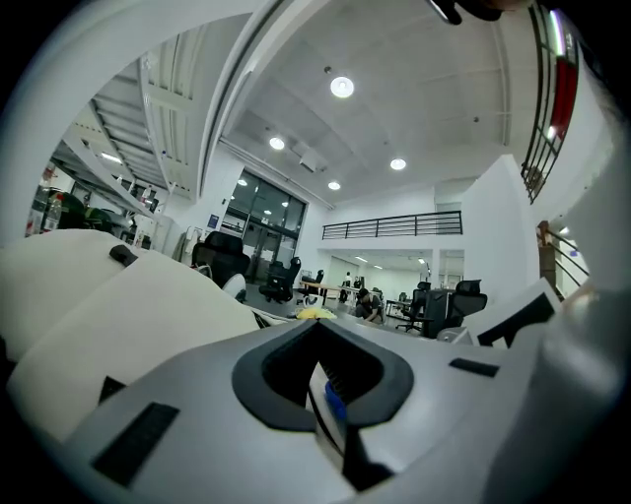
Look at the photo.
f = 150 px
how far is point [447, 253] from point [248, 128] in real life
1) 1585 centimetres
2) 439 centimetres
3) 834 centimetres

3) 834 centimetres

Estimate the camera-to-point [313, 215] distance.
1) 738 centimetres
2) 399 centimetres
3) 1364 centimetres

1) 738 centimetres

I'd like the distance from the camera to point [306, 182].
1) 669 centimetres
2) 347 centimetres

1) 669 centimetres

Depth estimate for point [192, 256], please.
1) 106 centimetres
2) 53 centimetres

1) 106 centimetres

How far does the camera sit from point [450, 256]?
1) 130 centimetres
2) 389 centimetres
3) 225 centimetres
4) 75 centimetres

2) 389 centimetres

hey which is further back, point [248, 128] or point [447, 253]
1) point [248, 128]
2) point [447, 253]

1) point [248, 128]

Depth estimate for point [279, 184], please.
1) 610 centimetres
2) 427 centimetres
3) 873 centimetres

1) 610 centimetres

